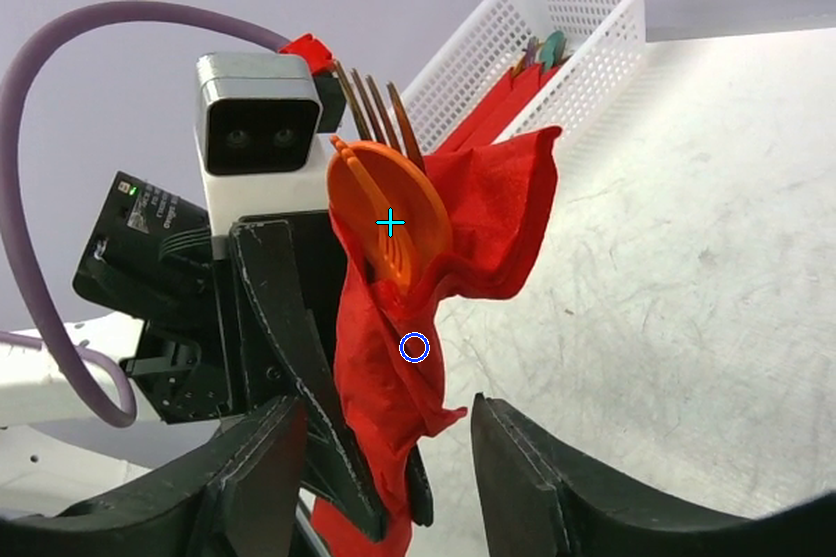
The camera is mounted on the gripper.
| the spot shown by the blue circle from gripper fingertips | 2 cm |
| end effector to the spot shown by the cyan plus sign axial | 3 cm |
